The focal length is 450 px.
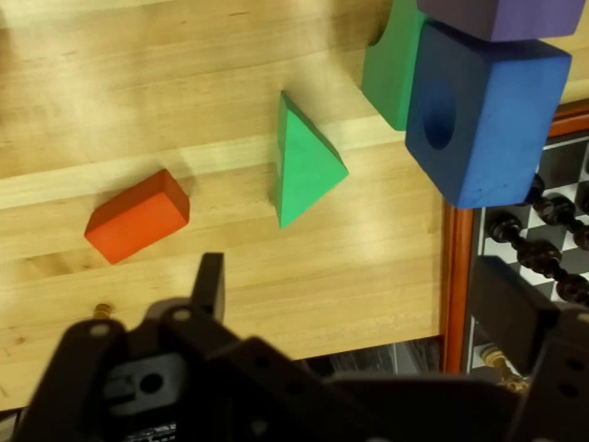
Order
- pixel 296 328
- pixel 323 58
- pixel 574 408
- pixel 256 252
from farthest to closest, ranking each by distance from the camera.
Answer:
1. pixel 296 328
2. pixel 256 252
3. pixel 323 58
4. pixel 574 408

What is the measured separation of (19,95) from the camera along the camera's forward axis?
1.014 ft

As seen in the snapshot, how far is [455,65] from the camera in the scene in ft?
0.722

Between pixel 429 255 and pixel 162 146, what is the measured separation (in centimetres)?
27.7

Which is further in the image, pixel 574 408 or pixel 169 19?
pixel 169 19

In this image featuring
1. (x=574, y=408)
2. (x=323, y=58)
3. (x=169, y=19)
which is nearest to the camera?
(x=574, y=408)

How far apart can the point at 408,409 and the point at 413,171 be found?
33.1 cm

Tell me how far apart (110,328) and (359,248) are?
352 millimetres

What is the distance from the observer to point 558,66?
0.197m

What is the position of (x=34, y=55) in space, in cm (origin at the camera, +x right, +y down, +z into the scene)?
(-17.8, -11.3, 29.7)

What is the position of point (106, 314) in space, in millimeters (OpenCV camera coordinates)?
(-182, 90, 425)

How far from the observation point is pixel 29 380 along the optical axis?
478 millimetres

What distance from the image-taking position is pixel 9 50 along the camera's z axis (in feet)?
0.958

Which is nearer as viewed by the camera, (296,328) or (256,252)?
(256,252)

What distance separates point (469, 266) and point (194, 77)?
1.006ft

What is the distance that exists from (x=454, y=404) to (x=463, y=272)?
0.388 m

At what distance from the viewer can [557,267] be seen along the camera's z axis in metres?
0.432

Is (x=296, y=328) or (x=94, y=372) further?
(x=296, y=328)

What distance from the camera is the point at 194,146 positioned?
13.85 inches

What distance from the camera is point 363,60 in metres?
0.336

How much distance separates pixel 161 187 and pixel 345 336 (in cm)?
28.2

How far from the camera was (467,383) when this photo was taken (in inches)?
3.79

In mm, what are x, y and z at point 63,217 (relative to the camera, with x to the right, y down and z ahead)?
(-196, -3, 369)
